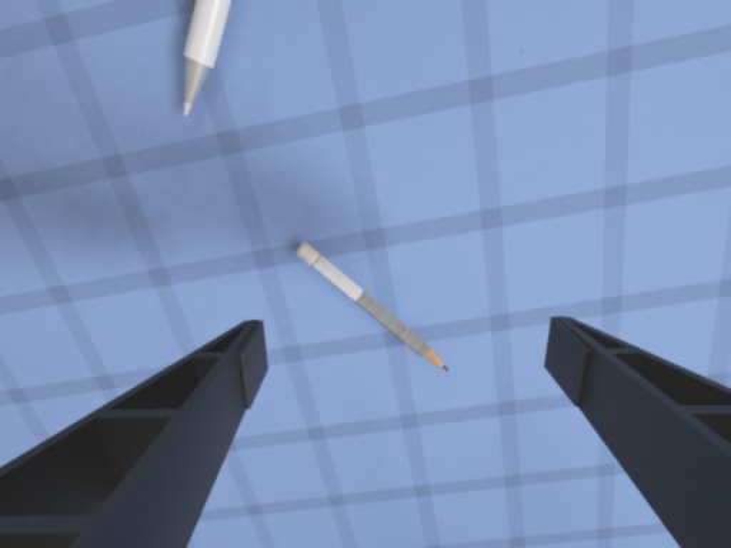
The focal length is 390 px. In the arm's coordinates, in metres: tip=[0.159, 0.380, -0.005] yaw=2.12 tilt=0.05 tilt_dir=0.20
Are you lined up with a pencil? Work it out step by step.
Pencil: at (367, 303)
Going straight down, the gripper lands at: (396, 266)
Gap right in the picture: about -0.014 m
Gap up in the picture: about -0.016 m
Picture right, in the arm's axes = (cos(yaw), sin(yaw)) = (cos(2.12), sin(2.12)) = (-0.522, 0.853)
Picture up, in the arm's axes = (-sin(yaw), cos(yaw)) = (-0.853, -0.522)
Move = gap right * picture right + gap up * picture up = -0.014 * (-0.522, 0.853) + (-0.016) * (-0.853, -0.522) = (0.021, -0.004) m
New position = tip + move = (0.159, 0.380) + (0.021, -0.004) = (0.180, 0.376) m
Length of the move = sqrt(0.021^2 + (-0.004)^2) = 0.021 m
Lined up (within 0.02 m)? 0.021 >= 0.02, so no
